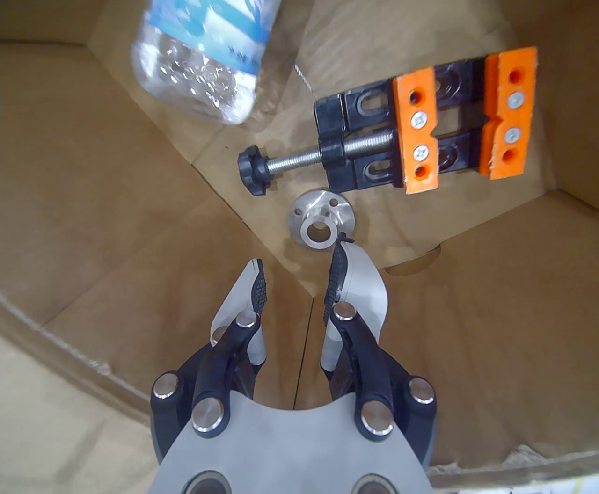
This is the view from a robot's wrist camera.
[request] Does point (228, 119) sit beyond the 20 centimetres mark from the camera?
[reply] no
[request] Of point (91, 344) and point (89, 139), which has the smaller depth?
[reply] point (91, 344)
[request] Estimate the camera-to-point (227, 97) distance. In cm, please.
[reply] 11.3
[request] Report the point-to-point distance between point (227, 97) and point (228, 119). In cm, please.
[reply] 1.3
